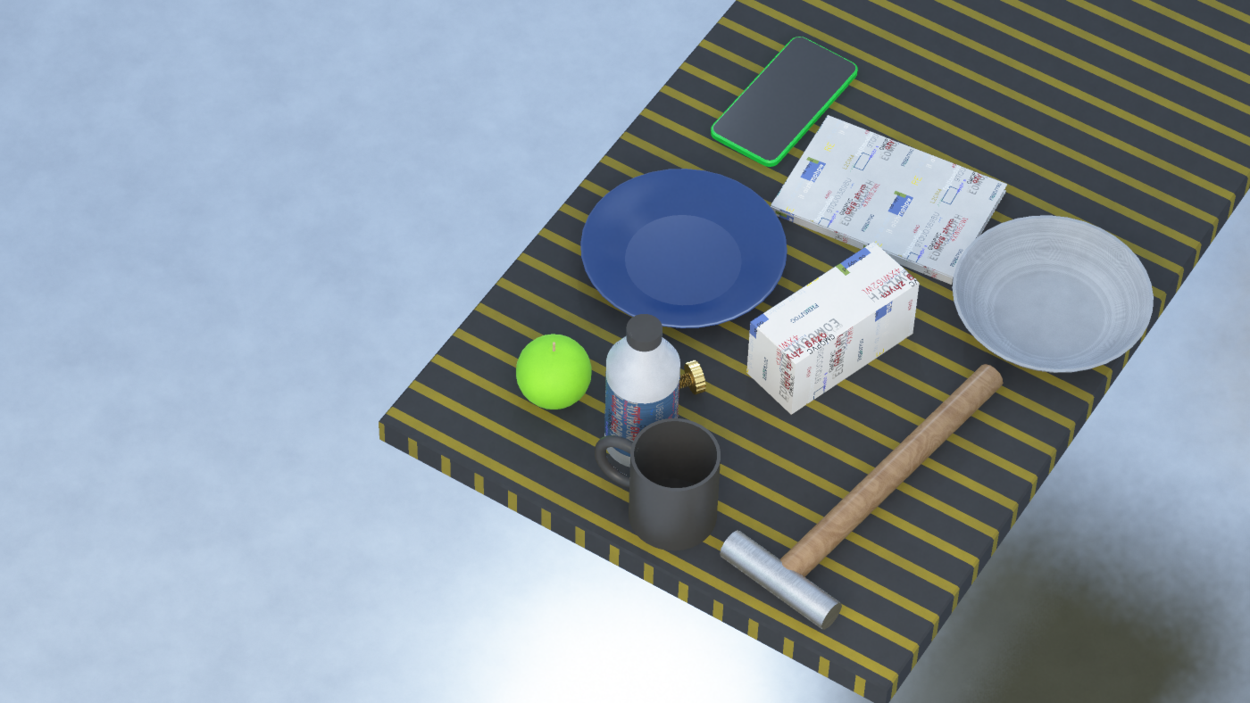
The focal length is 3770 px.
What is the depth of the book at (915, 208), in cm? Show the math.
True size ≈ 18.1 cm
Edges: (797, 162), (980, 234)
Apparent size = √((980 - 797)² + (234 - 162)²) = 197 px
Depth = focal length × true size / apparent size = 3770 × 18.1 / 197 = 346.4 cm
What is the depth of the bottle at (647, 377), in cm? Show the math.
True size ≈ 6.0 cm
Edges: (606, 376), (679, 379)
Apparent size = √((679 - 606)² + (379 - 376)²) = 73 px
Depth = focal length × true size / apparent size = 3770 × 6.0 / 73 = 309.9 cm
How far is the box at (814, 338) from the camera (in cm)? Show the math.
True size ≈ 16.3 cm
Edges: (754, 379), (910, 275)
Apparent size = √((910 - 754)² + (379 - 275)²) = 187 px
Depth = focal length × true size / apparent size = 3770 × 16.3 / 187 = 328.6 cm
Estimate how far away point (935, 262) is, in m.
3.361
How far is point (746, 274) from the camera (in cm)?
335.3
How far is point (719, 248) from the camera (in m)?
3.375
